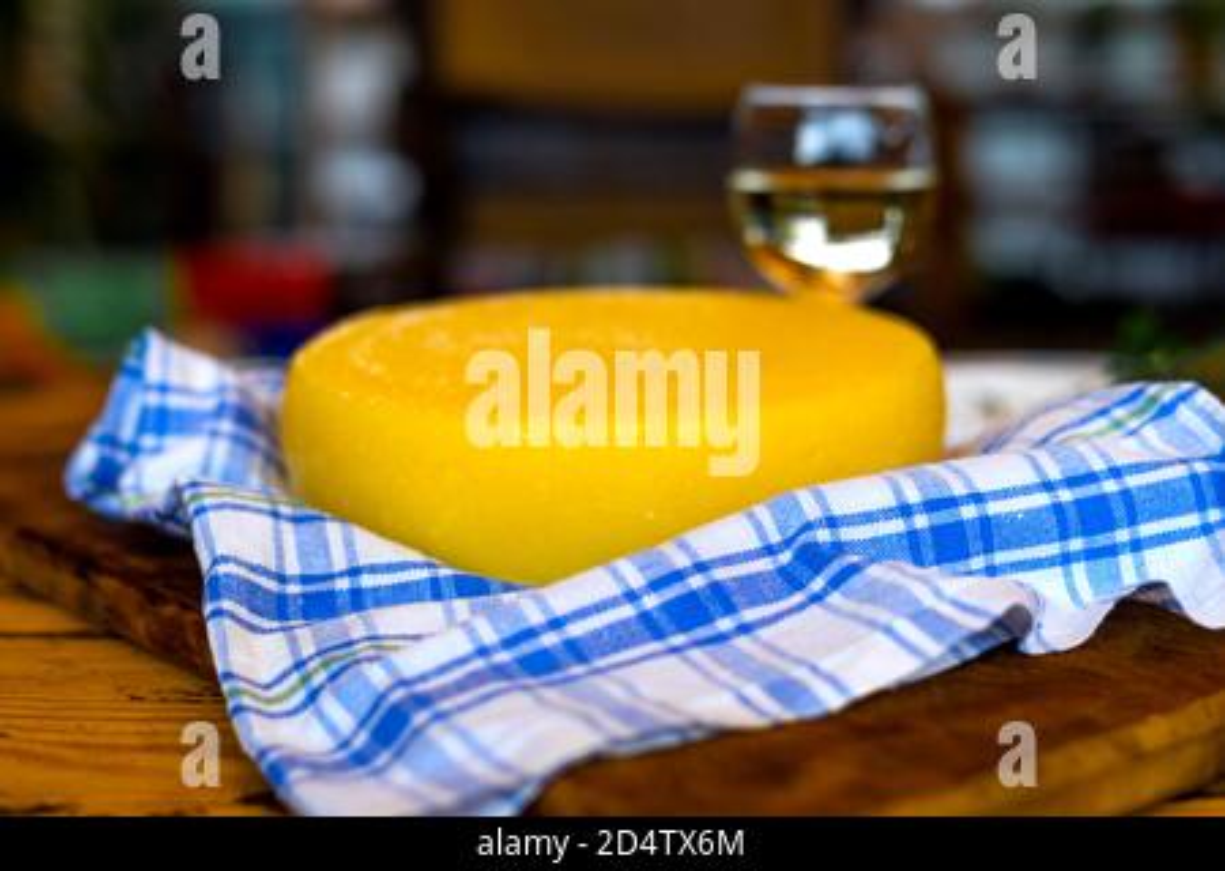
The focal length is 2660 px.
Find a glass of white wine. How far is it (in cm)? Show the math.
Position in the image: (831, 186)
Endpoints: (823, 88), (842, 298)
Span in the image = sqrt((842 - 823)^2 + (298 - 88)^2) = 211 px
Physical span ≈ 8.0 cm
Distance from the camera = focal length * physical span / span in the image = 2660 * 8.0 / 211 = 100.9 cm
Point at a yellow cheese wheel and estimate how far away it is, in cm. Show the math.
Position in the image: (597, 415)
Endpoints: (287, 442), (940, 387)
Span in the image = sqrt((940 - 287)^2 + (442 - 387)^2) = 655 px
Physical span ≈ 19.1 cm
Distance from the camera = focal length * physical span / span in the image = 2660 * 19.1 / 655 = 77.6 cm
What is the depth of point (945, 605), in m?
0.675
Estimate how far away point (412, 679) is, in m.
0.661
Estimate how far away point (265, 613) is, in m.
0.719
